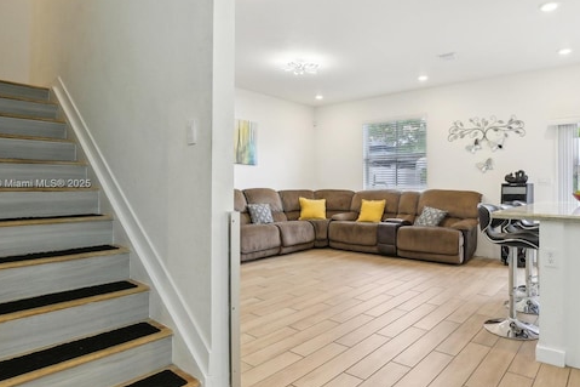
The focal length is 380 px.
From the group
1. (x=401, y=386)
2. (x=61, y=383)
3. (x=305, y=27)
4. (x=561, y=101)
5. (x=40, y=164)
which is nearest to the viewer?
(x=61, y=383)

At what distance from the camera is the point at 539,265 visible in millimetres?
2208

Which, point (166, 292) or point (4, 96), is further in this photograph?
point (4, 96)

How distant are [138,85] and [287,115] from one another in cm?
505

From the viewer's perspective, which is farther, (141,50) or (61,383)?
(141,50)

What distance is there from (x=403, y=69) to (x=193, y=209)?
13.9 ft

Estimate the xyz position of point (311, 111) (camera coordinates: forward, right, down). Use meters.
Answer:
(7.67, 0.46, -1.67)

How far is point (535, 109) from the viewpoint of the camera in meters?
4.95

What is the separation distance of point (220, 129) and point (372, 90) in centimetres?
505

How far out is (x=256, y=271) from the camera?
4620mm

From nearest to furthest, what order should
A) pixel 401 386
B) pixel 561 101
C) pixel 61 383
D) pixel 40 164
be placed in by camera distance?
1. pixel 61 383
2. pixel 401 386
3. pixel 40 164
4. pixel 561 101

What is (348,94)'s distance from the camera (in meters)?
6.60

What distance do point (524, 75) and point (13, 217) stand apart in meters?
5.85

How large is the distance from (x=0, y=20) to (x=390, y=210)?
5.50 m

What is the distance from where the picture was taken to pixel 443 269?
4559 mm

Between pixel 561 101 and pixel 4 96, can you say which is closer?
pixel 4 96

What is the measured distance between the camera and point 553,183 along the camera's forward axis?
4.82 meters

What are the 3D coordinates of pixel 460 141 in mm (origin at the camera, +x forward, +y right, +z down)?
(5691, 2660, -811)

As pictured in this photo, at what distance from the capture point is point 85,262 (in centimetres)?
215

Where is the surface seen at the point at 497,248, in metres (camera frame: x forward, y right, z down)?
(5.24, 2.97, 0.78)

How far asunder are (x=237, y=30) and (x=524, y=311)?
3752 mm

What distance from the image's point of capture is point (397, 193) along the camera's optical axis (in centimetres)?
620

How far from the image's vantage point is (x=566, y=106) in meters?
4.70
